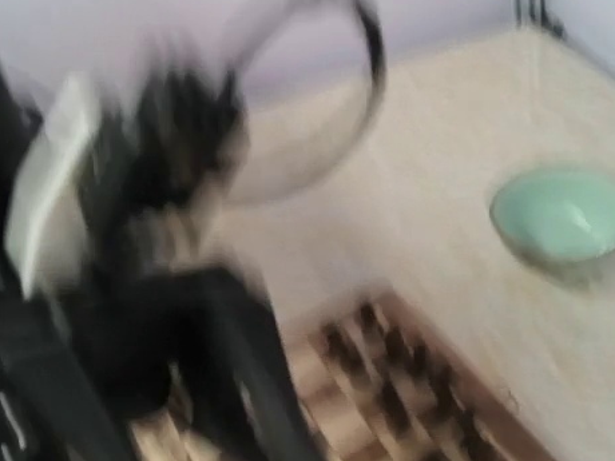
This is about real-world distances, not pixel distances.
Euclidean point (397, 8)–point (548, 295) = 0.520 m.
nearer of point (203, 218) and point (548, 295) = Point (548, 295).
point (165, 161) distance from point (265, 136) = 0.633 m.
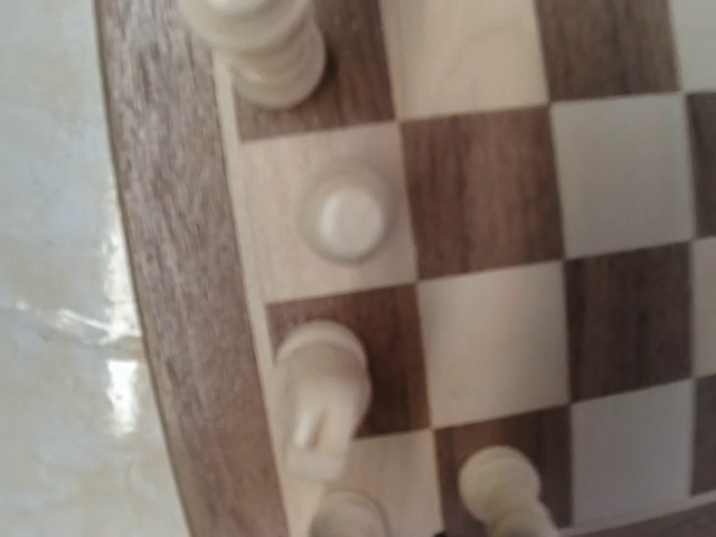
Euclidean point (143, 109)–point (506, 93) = 0.069 m.
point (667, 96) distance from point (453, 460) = 0.087 m.
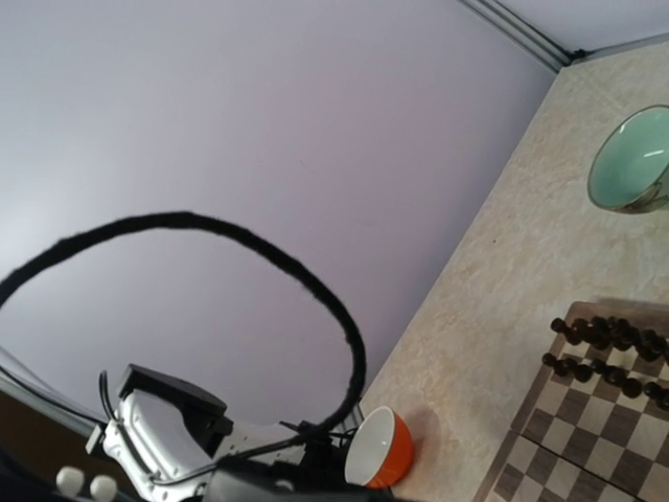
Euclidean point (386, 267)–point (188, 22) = 0.544 m.
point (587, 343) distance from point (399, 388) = 0.409 m.
